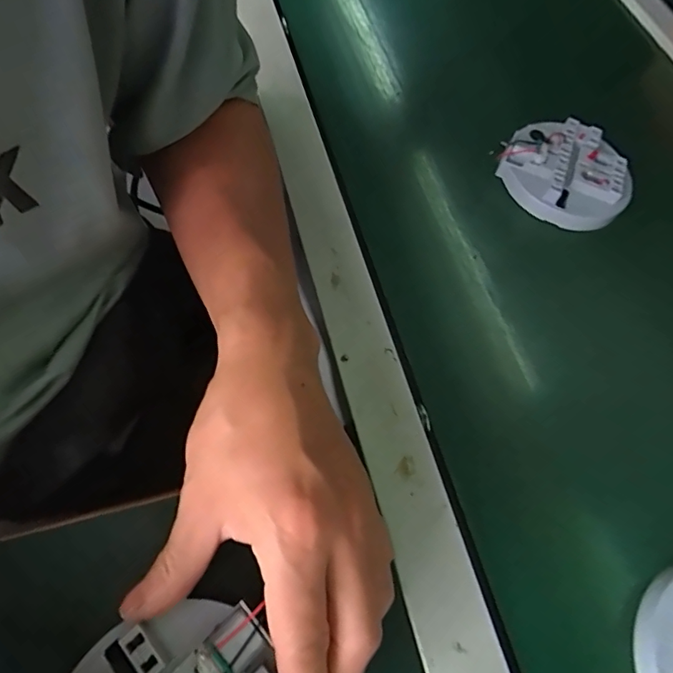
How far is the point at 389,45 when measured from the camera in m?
1.116

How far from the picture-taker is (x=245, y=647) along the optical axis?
0.650 feet

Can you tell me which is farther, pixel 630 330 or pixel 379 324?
pixel 630 330

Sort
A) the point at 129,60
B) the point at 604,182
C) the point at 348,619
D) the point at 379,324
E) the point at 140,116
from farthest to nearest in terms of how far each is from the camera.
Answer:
the point at 604,182 → the point at 379,324 → the point at 140,116 → the point at 129,60 → the point at 348,619

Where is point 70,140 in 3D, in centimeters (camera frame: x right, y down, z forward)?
(-11.6, -8.5, 20.6)

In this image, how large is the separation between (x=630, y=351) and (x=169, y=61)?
2.324 ft

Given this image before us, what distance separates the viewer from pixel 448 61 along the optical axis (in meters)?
0.937

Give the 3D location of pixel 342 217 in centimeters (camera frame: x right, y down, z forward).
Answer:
(0.4, -8.9, 35.2)

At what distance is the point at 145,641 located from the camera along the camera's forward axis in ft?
0.658

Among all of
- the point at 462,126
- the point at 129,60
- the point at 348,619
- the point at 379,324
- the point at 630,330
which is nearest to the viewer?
the point at 348,619

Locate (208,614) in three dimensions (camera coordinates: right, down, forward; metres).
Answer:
(-0.057, 0.125, 0.213)

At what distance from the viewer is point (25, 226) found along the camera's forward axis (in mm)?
218

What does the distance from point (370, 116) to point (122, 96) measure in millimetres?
1185

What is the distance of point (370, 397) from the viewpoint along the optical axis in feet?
0.933

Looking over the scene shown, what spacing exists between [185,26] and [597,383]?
78.7cm

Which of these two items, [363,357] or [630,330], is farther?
[630,330]

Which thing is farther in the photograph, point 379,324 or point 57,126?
point 379,324

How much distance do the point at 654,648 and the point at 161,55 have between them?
0.383m

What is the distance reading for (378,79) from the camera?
3.953 feet

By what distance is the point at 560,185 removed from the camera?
0.358 m

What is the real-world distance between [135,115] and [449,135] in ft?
3.222

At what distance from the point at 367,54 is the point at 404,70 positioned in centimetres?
17.9

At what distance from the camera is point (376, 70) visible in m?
1.204
